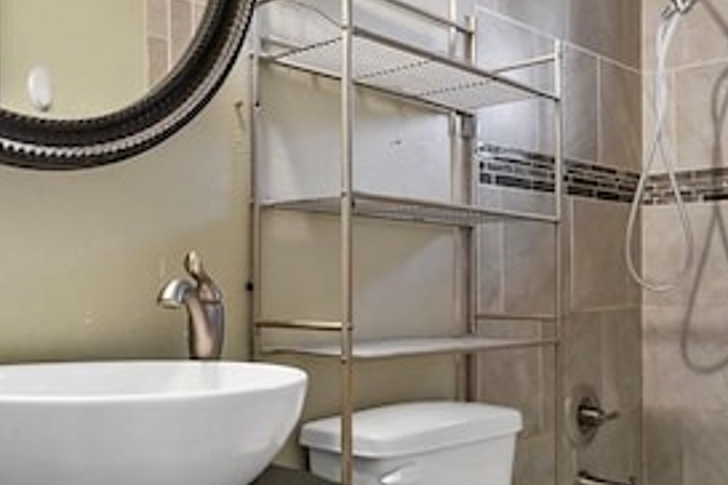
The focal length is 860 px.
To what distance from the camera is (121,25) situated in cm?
144

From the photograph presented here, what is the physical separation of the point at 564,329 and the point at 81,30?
137 centimetres

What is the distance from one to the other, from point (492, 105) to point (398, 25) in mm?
308

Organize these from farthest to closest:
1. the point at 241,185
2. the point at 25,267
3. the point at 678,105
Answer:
the point at 678,105
the point at 241,185
the point at 25,267

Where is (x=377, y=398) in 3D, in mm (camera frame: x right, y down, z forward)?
(35, 329, 1822)

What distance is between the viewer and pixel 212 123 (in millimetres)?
1580

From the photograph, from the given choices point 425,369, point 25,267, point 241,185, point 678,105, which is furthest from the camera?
point 678,105

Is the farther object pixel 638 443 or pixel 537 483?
pixel 638 443

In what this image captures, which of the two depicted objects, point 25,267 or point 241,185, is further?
point 241,185

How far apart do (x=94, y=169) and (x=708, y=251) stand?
1720mm

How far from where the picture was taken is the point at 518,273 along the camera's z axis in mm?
2123

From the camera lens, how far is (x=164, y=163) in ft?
4.95

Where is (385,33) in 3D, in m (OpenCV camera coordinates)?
(0.05, -0.44, 1.85)

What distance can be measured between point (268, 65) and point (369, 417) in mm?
689

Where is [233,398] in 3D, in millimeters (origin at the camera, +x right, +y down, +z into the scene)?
(-131, 164, 932)

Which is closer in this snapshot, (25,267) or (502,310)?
(25,267)

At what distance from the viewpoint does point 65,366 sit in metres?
1.28

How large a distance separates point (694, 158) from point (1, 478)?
2.07 meters

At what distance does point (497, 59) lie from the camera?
2096mm

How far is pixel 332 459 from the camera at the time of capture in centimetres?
162

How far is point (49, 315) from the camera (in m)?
1.37

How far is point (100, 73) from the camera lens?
1.40 m

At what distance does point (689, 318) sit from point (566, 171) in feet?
1.99
